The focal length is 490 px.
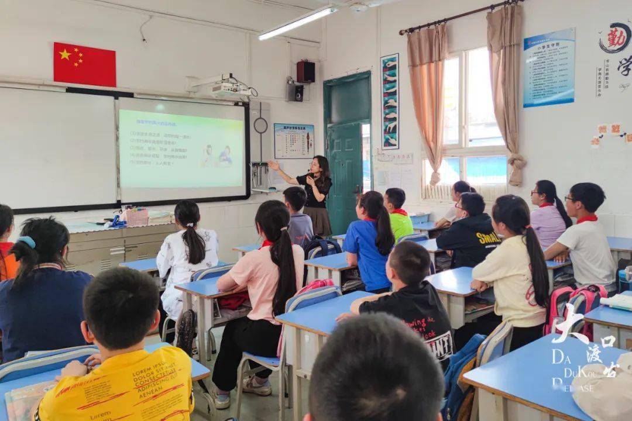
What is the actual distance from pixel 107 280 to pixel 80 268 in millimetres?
3770

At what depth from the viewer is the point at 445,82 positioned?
19.2 feet

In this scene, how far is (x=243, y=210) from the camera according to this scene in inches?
268

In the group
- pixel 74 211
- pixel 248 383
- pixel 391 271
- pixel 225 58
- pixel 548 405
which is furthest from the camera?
pixel 225 58

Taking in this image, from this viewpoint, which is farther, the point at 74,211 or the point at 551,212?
the point at 74,211

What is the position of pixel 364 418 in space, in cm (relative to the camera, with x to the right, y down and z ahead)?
(6, 27, 64)

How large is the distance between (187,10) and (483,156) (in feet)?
13.2

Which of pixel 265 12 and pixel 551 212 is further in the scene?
pixel 265 12

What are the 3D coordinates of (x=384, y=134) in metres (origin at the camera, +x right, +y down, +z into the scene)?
(0.93, -1.04, 6.60)

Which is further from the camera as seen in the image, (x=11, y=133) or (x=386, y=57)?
(x=386, y=57)

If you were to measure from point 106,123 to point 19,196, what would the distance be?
46.9 inches

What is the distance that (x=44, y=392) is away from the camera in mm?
1487

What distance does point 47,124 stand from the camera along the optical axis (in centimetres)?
505

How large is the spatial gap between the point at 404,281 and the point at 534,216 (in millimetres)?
2723

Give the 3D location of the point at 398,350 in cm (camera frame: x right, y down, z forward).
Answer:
(11, 19, 67)

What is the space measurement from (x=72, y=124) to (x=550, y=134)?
5.01 meters

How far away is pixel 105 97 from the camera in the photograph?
5430 millimetres

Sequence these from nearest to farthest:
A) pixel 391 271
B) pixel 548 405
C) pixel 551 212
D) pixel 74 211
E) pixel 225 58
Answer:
pixel 548 405, pixel 391 271, pixel 551 212, pixel 74 211, pixel 225 58

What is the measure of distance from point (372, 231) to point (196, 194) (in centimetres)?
348

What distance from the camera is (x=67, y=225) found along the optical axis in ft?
16.6

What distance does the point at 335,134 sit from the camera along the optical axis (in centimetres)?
738

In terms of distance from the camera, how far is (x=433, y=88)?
584 cm

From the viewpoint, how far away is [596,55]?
15.0ft
